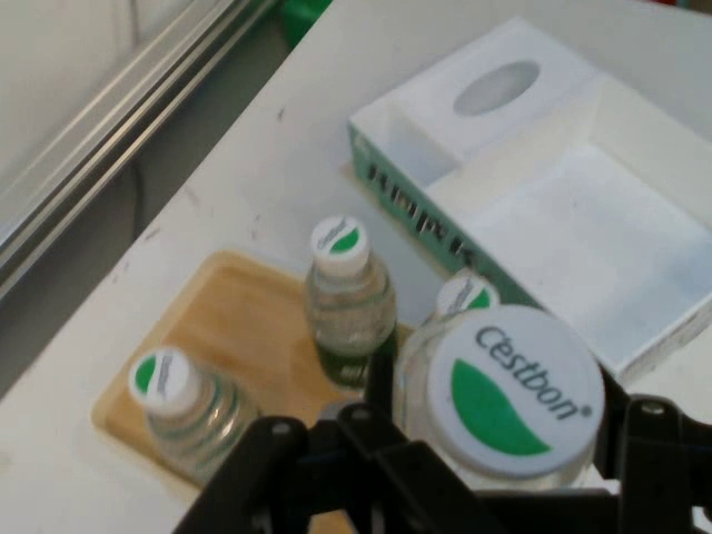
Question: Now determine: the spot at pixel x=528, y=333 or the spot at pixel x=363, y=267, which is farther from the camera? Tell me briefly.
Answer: The spot at pixel x=363, y=267 is further.

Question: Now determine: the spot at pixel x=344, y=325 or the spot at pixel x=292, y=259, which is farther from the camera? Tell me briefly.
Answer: The spot at pixel x=292, y=259 is further.

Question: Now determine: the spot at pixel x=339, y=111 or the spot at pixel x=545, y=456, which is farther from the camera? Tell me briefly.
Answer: The spot at pixel x=339, y=111 is further.

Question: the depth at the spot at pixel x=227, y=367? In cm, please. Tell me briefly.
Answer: The camera is 55.1 cm from the spot at pixel x=227, y=367.

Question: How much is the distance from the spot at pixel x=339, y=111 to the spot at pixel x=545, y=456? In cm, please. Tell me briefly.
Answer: I'd say 59.8 cm.

